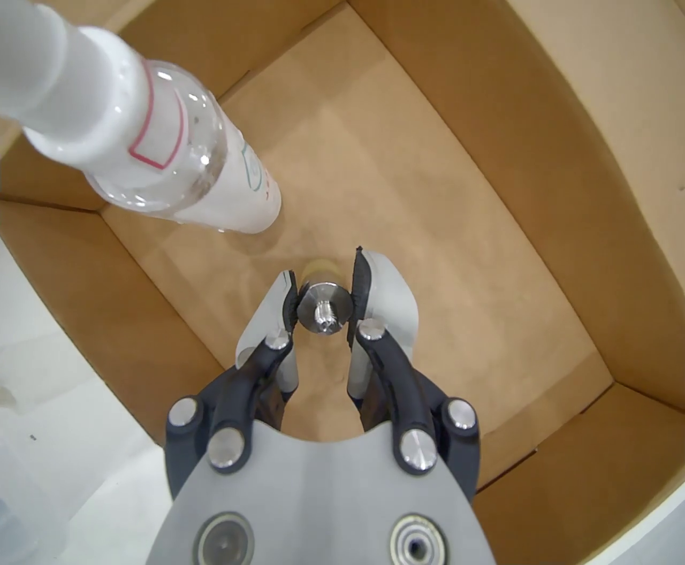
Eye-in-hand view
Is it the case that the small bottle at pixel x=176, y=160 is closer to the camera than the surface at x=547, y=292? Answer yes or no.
Yes.
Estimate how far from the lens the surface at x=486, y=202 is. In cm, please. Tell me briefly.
Somewhere near 15.3 centimeters.
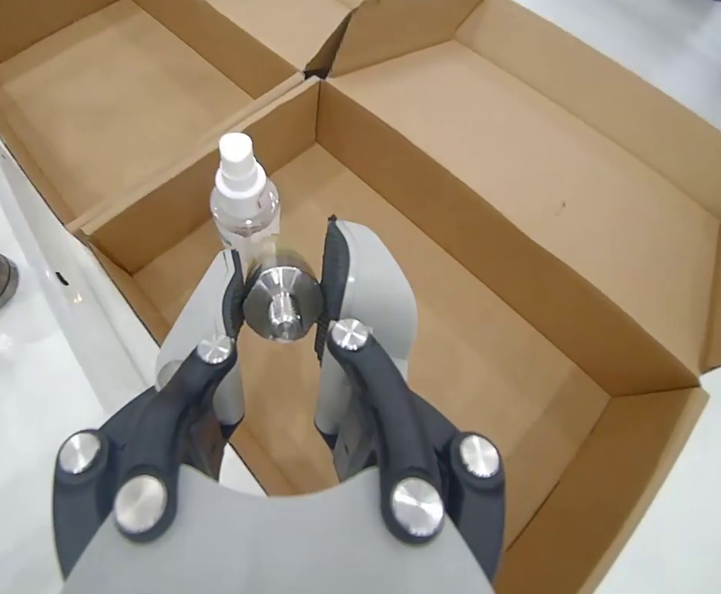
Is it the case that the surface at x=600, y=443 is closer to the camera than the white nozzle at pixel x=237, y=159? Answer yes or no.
No.
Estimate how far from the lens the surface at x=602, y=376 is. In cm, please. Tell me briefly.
Somewhere near 28.6 centimeters.
